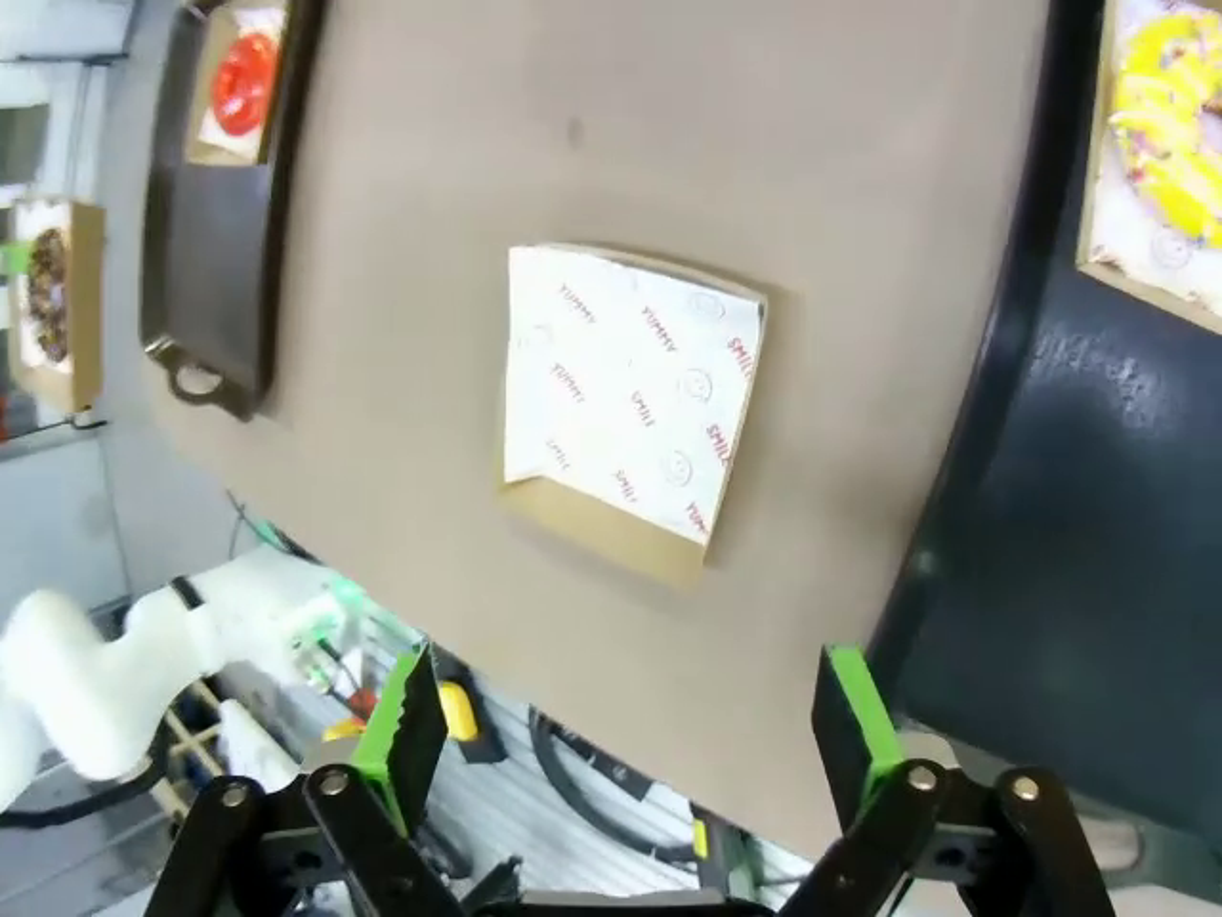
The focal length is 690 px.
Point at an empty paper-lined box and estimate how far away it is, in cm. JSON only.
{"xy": [631, 402], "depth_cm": 34.3}
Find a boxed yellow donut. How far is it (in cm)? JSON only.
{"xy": [1165, 115], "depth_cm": 16.3}
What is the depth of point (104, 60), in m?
2.181
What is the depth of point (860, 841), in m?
0.077
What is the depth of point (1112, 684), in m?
0.247
